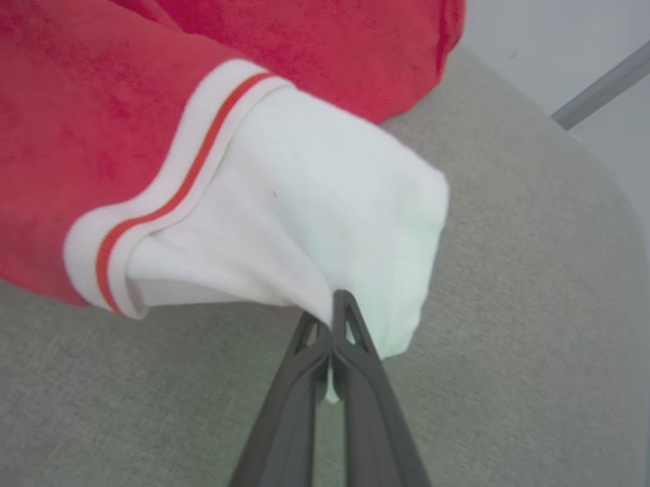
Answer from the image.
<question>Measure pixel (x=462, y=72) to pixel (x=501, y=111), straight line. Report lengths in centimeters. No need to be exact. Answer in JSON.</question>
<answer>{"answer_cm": 5}</answer>
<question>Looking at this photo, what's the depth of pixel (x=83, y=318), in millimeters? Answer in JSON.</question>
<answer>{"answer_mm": 138}</answer>
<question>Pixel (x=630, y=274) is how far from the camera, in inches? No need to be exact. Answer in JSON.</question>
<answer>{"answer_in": 12}</answer>
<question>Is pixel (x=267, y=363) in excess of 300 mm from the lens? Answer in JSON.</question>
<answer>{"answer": false}</answer>
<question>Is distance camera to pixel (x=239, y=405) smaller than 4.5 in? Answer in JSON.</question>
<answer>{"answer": false}</answer>
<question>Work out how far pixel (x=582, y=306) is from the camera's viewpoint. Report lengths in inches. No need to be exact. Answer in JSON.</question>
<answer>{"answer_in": 10}</answer>
